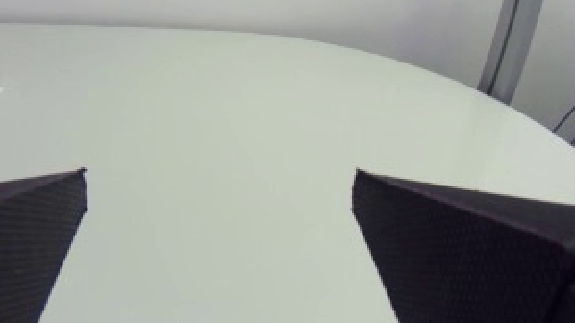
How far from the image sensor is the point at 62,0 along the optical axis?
0.671 m

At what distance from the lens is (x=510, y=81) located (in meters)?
0.675

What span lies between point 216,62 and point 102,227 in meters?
0.369

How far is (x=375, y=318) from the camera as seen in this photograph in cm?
31.1

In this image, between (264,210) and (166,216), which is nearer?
(166,216)

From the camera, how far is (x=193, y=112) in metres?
0.511

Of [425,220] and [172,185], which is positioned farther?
[172,185]

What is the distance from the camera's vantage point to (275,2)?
30.16 inches

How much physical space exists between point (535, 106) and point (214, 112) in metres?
0.943

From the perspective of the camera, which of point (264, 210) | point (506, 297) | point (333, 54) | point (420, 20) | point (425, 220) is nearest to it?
point (506, 297)

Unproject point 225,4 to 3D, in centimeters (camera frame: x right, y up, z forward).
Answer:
(-10.9, 28.2, 74.7)

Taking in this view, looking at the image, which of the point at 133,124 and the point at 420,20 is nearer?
the point at 133,124

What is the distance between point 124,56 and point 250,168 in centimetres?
30.9

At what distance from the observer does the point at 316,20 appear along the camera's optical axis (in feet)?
2.637

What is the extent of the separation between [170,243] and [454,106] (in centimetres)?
47.6

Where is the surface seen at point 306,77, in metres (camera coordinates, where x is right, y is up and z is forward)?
(0.029, 0.122, 0.636)

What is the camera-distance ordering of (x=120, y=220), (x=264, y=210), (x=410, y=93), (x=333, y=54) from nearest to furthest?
(x=120, y=220), (x=264, y=210), (x=410, y=93), (x=333, y=54)

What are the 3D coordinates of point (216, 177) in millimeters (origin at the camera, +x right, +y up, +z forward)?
(-68, -16, 418)

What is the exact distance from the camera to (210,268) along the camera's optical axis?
0.328 m

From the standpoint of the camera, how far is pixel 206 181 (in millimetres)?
411

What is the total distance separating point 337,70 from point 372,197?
0.595 meters

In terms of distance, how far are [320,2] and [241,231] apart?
0.559 meters

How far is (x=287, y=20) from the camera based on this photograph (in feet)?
2.595
